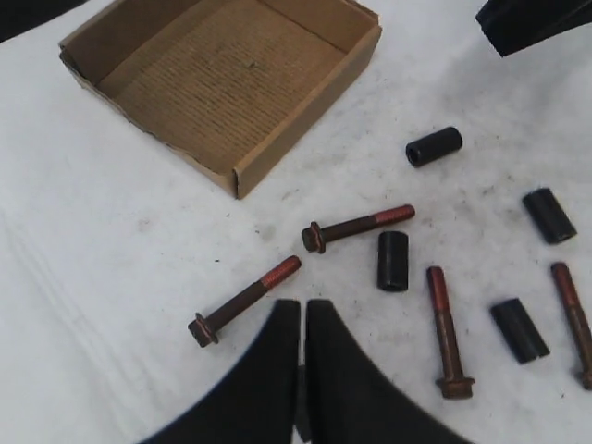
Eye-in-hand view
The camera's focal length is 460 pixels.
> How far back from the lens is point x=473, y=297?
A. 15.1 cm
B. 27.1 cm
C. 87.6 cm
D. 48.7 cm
B.
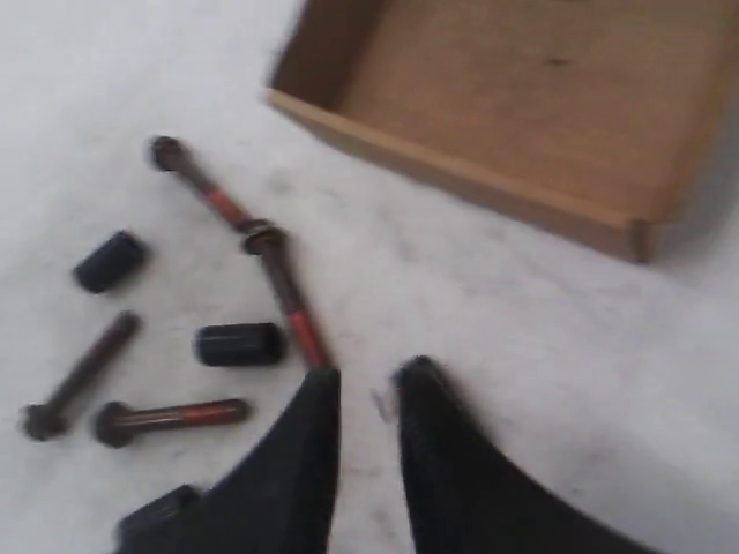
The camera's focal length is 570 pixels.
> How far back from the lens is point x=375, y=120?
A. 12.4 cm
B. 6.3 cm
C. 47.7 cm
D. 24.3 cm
D.
